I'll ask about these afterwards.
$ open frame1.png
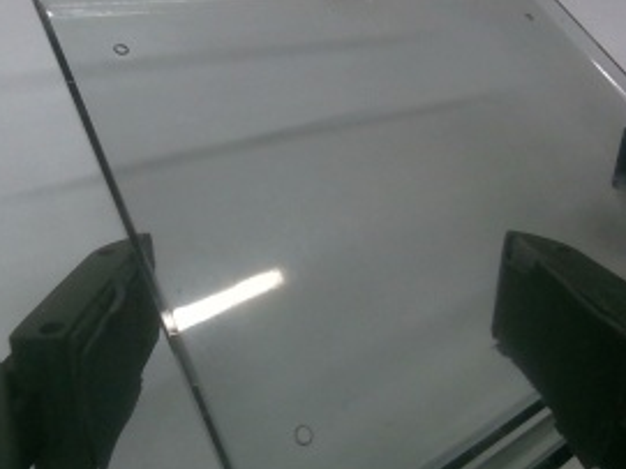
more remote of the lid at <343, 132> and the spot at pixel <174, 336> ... The lid at <343, 132>
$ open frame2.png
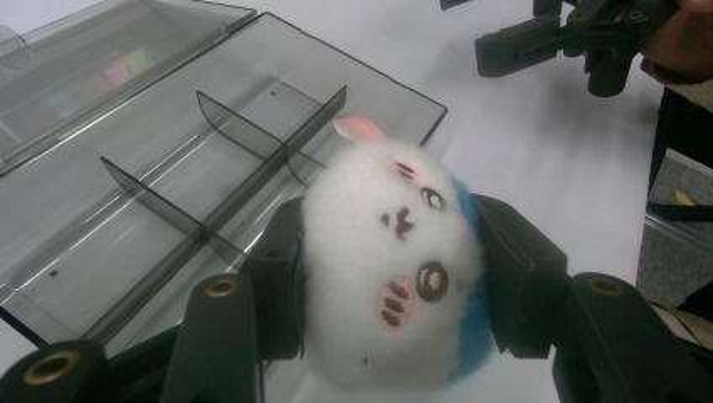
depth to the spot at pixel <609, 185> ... 25.6 cm
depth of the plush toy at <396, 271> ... 6.7 cm
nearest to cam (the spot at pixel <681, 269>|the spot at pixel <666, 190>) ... The spot at pixel <681, 269>
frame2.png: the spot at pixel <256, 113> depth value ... 22.9 cm
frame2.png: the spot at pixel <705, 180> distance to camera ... 151.0 cm
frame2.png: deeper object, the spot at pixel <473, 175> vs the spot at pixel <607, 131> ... The spot at pixel <607, 131>
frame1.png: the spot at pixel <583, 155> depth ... 24.0 cm
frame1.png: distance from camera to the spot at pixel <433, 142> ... 21.0 cm
